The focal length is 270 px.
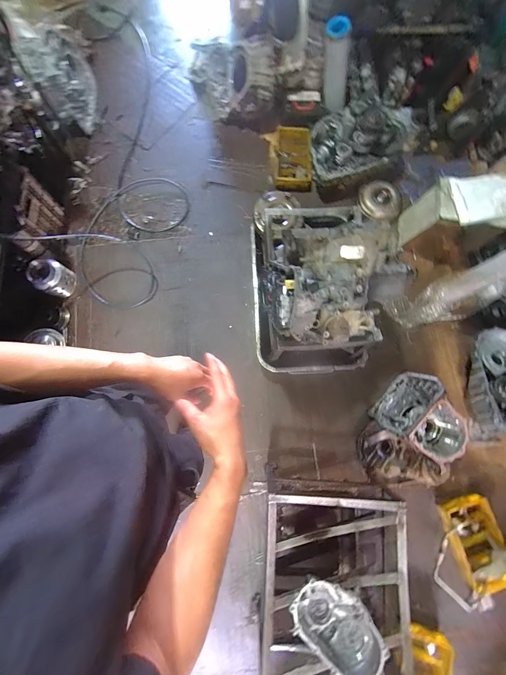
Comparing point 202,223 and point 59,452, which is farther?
point 202,223

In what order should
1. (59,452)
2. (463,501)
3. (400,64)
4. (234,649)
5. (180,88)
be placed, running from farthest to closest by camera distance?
(180,88) > (400,64) > (463,501) > (234,649) > (59,452)

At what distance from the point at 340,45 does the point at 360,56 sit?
1.673 feet

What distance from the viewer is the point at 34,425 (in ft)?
0.891

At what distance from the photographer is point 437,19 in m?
1.485

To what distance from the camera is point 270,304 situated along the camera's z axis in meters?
0.952

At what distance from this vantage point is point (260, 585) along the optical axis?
44.94 inches

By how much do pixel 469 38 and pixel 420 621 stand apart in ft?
9.435

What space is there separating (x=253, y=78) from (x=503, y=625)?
2973 mm

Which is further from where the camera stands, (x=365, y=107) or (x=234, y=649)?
(x=365, y=107)

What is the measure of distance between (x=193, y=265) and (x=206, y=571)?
1.419 metres

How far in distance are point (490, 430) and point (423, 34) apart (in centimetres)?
215.5

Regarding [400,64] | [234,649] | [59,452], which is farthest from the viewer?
[400,64]

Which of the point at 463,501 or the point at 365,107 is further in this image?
the point at 365,107

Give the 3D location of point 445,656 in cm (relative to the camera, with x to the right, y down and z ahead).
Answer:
(74.1, 123.1, 105.3)

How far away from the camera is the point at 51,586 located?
18.6 centimetres

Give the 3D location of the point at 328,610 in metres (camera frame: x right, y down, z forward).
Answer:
(0.244, 0.881, 0.880)

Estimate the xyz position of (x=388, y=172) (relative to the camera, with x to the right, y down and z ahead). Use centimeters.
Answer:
(82.4, -100.3, 165.6)

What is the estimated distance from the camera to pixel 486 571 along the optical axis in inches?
44.53

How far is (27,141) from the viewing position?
121.7 centimetres

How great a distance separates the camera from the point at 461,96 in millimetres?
1509

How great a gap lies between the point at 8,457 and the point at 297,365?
114.1 centimetres

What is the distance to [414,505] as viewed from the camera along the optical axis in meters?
1.304
